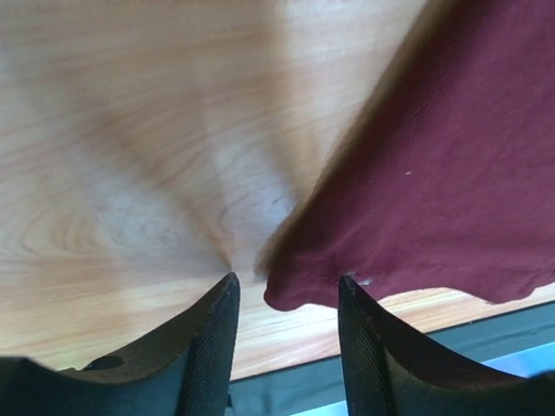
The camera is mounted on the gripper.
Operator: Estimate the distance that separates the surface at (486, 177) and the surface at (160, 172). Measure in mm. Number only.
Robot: 102
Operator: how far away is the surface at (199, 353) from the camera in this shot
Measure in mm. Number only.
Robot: 82
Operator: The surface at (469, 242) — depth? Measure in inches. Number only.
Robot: 6.5
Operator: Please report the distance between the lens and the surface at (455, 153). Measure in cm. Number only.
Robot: 11.9
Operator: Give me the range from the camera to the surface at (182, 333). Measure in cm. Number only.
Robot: 9.0
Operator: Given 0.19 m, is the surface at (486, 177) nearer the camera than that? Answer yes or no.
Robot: Yes
